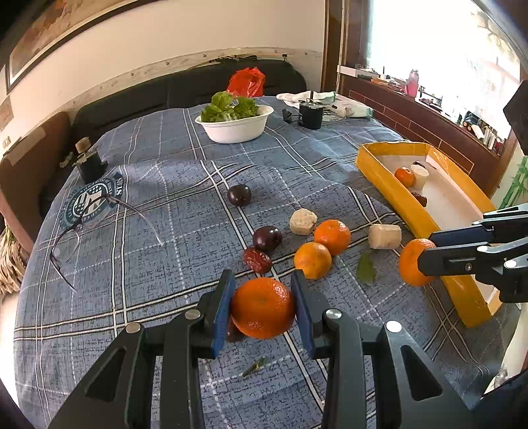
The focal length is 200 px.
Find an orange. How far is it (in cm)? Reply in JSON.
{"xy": [263, 304], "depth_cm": 9.3}
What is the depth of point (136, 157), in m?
0.351
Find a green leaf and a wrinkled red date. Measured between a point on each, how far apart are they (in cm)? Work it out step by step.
Green leaf: pixel (365, 271), depth ≈ 18.6 cm
Wrinkled red date: pixel (255, 258), depth ≈ 18.4 cm
Offset across the image ≈ 11.4 cm
Depth offset = 18.6 - 18.4 = 0.2 cm
Total distance = √(offset across the image² + depth offset²) = √(11.4² + 0.2²) = 11.4 cm
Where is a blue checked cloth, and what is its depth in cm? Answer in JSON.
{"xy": [165, 167], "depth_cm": 28.5}
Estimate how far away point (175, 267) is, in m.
0.192
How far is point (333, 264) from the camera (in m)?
0.195
